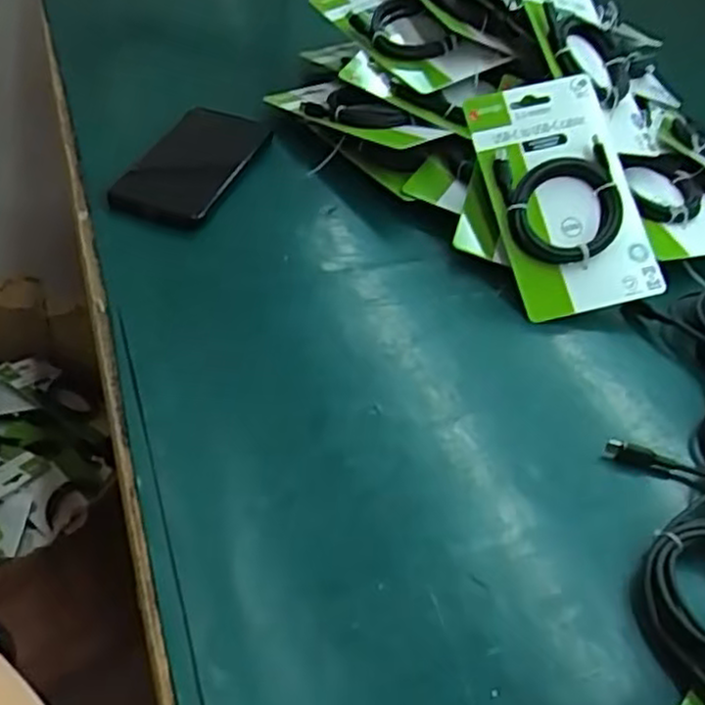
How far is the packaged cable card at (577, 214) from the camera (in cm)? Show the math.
Opposite edges: (524, 85), (598, 310)
Physical span: about 17.2 cm
Span in pixels = sqrt((598 - 524)^2 + (310 - 85)^2) = 237 px
Focal length: about 760 px
Depth = focal length * physical span / span in pixels = 760 * 17.2 / 237 = 55.2 cm
